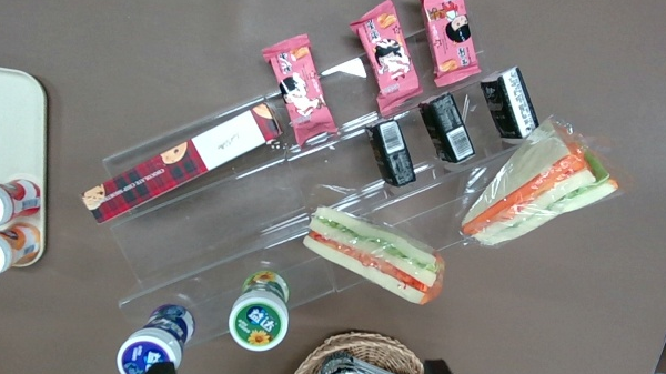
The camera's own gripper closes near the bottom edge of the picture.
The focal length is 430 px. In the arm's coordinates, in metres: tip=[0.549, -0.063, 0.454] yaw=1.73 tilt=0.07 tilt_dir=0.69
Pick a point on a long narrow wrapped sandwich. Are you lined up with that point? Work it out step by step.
Long narrow wrapped sandwich: at (374, 253)
Spot straight below the gripper: (313, 214)
Gap right in the picture ~ 0.058 m
Gap up in the picture ~ -0.029 m
Picture right, in the arm's axes = (cos(yaw), sin(yaw)) = (cos(1.73), sin(1.73)) = (-0.159, 0.987)
Picture up, in the arm's axes = (-sin(yaw), cos(yaw)) = (-0.987, -0.159)
Move = gap right * picture right + gap up * picture up = 0.058 * (-0.159, 0.987) + (-0.029) * (-0.987, -0.159) = (0.019, 0.062) m
Target = tip + move = (0.549, -0.063) + (0.019, 0.062) = (0.568, -0.001) m
Distance to move = sqrt(0.019**2 + 0.062**2) = 0.065 m
Lined up (within 0.02 m)? 0.065 >= 0.02, so no
